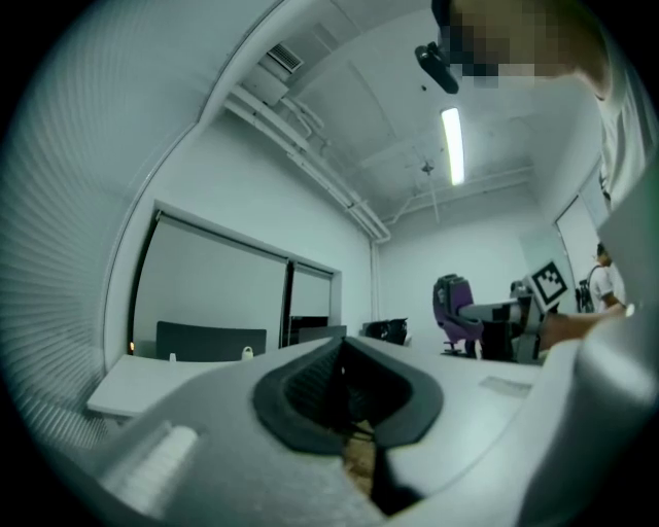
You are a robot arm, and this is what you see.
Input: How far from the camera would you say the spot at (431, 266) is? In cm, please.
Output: 274.2
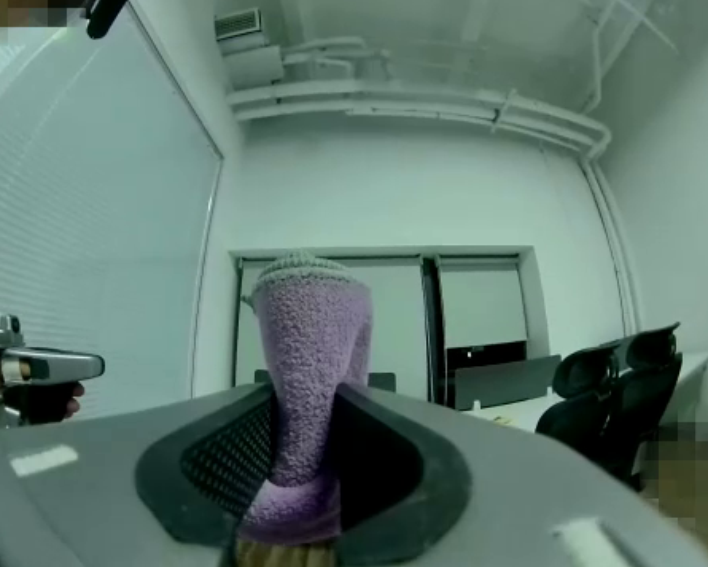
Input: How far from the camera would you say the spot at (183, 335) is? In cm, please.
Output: 105.8
